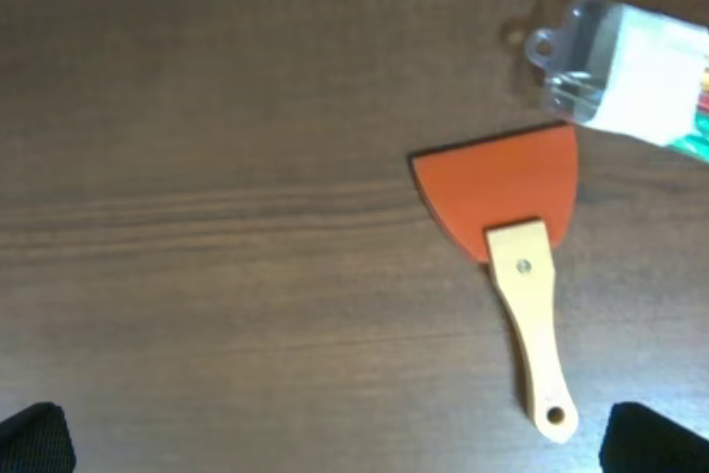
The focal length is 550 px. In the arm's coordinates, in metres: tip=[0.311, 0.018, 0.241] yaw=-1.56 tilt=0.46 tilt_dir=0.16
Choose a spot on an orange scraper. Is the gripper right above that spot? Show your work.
Orange scraper: at (497, 186)
Going straight down, the gripper lands at: (358, 296)
Offset right in the picture ≈ 0.083 m
Offset up in the picture ≈ 0.067 m
Picture right, in the arm's axes = (cos(yaw), sin(yaw)) = (cos(-1.56), sin(-1.56)) = (0.011, -1.000)
Picture up, in the arm's axes = (-sin(yaw), cos(yaw)) = (1.000, 0.011)
Move = offset right × picture right + offset up × picture up = 0.083 × (0.011, -1.000) + 0.067 × (1.000, 0.011) = (0.068, -0.082) m
Target = tip + move = (0.311, 0.018) + (0.068, -0.082) = (0.379, -0.064) m
Distance to move = √(0.068² + (-0.082)²) = 0.107 m
Lined up (within 0.02 m)? 0.107 ≥ 0.02, so no
